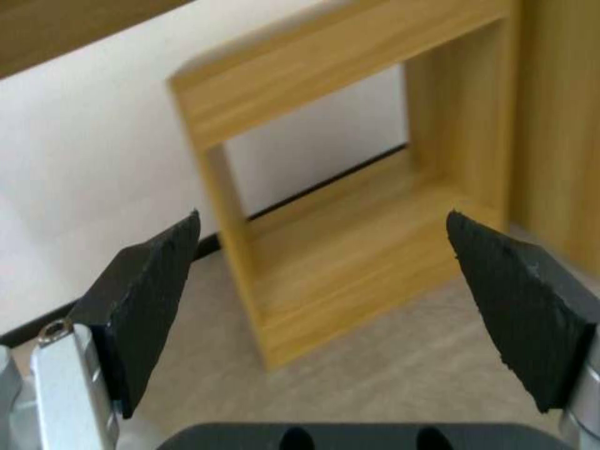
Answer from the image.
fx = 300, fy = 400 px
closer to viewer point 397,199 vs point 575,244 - Point 575,244
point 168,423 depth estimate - 65.8 centimetres
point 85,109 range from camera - 86.2 centimetres
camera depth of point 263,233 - 88.6 centimetres
